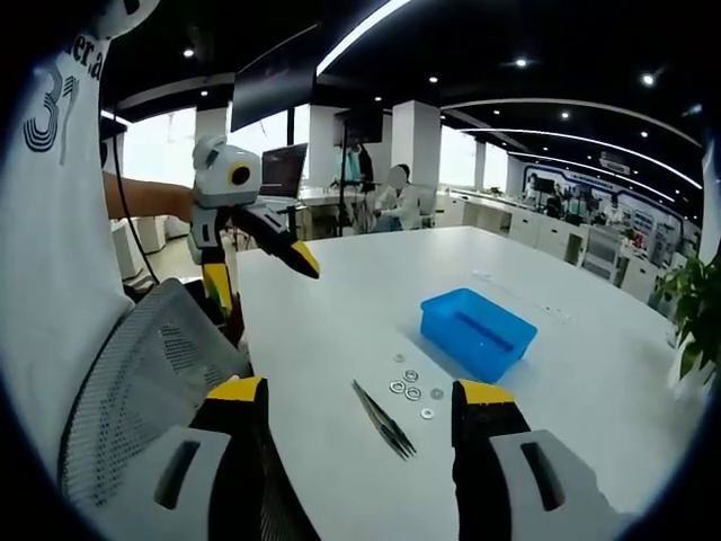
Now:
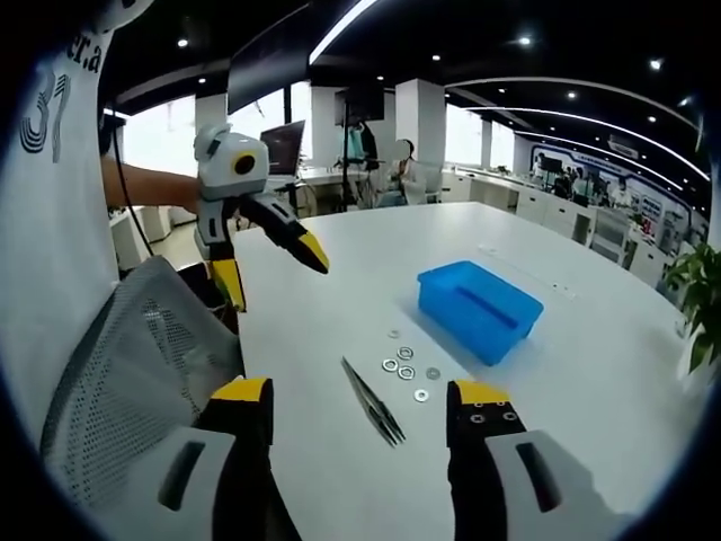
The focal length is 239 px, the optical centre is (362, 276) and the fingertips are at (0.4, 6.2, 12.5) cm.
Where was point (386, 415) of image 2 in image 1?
[397, 432]
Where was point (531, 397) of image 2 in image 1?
[527, 412]
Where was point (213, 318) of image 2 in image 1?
[220, 335]
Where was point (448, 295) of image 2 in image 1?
[448, 321]
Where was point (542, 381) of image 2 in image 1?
[537, 398]
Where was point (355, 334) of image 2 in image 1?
[361, 358]
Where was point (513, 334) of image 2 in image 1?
[509, 356]
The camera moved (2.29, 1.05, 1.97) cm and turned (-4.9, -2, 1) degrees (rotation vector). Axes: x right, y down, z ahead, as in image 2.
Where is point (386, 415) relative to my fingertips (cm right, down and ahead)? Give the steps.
Same point in image 1: (397, 432)
Lens distortion: too large to triangulate
Depth by eye ≈ 20.3 cm
Right of the camera ≈ 2.3 cm
Down from the camera ≈ 13.6 cm
Offset = (right, down, depth) − fingertips = (2.3, 13.6, 20.3) − (0.4, 6.2, 12.5) = (1.9, 7.4, 7.8) cm
Between the fingers? no
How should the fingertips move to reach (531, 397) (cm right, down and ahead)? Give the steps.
Same point in image 1: (527, 412)
Lens distortion: too large to triangulate
Depth by eye ≈ 19.8 cm
Right of the camera ≈ 19.6 cm
Down from the camera ≈ 14.1 cm
Offset = (right, down, depth) − fingertips = (19.6, 14.1, 19.8) − (0.4, 6.2, 12.5) = (19.2, 7.9, 7.3) cm
Between the fingers? no
